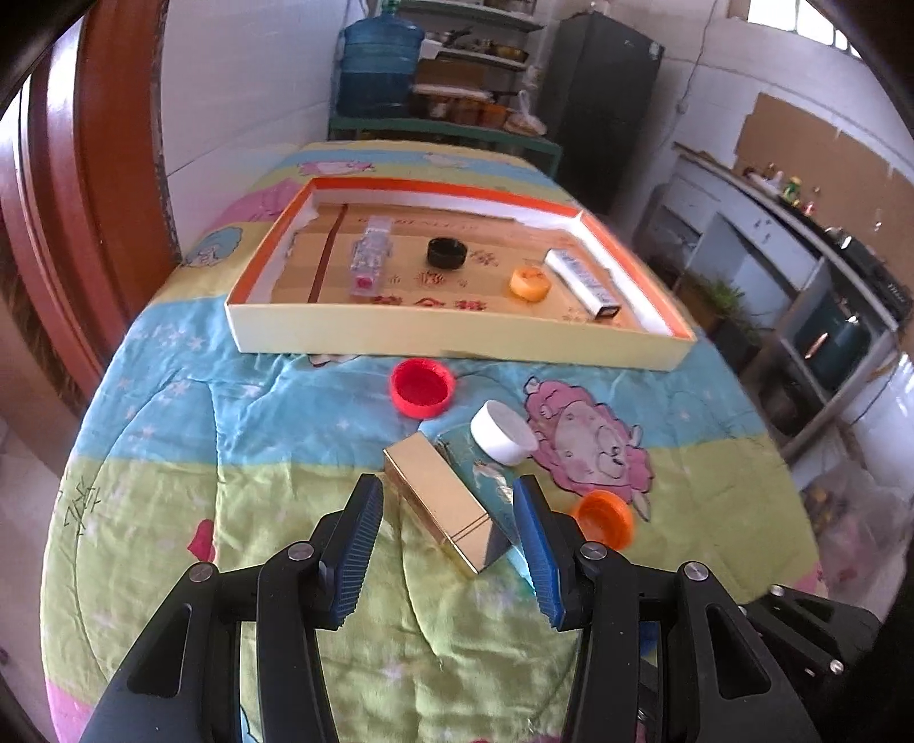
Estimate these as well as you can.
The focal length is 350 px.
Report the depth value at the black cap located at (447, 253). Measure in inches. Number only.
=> 10.1
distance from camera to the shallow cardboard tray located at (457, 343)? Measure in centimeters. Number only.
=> 18.8
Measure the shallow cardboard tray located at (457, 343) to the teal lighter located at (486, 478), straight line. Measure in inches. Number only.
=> 3.1
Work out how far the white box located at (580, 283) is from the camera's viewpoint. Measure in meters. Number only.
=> 0.260
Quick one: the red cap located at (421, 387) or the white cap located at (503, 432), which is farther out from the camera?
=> red cap
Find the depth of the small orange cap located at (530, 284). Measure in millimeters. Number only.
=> 241
